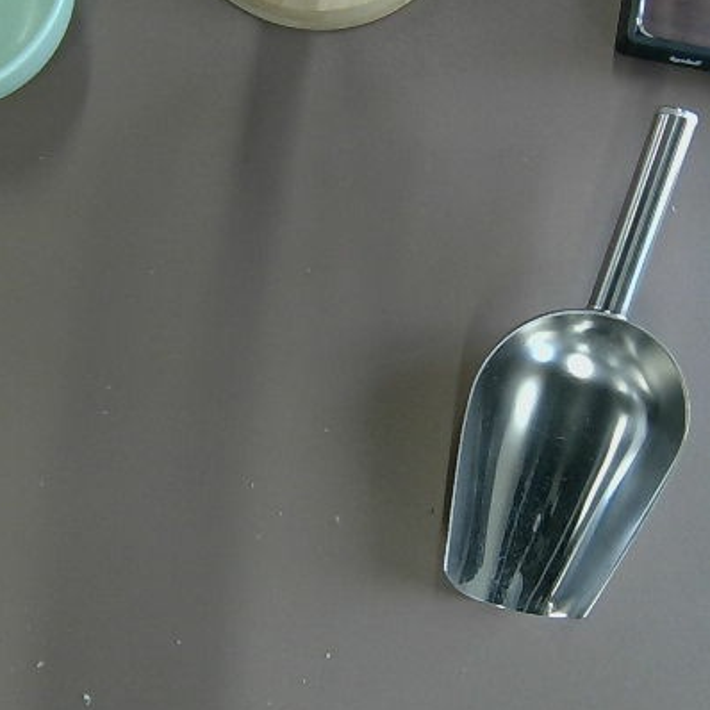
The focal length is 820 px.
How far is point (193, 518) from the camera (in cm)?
39.1
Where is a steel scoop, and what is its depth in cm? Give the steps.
Pixel: (575, 421)
Opposite edges: (519, 326), (687, 404)
Size in the image = sqrt((687 - 519)^2 + (404 - 326)^2) = 185 px
Real size: about 8.1 cm
Depth = focal length * real size / size in the image = 820 * 8.1 / 185 = 35.9 cm
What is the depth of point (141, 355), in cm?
39.5
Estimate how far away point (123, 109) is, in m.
0.403
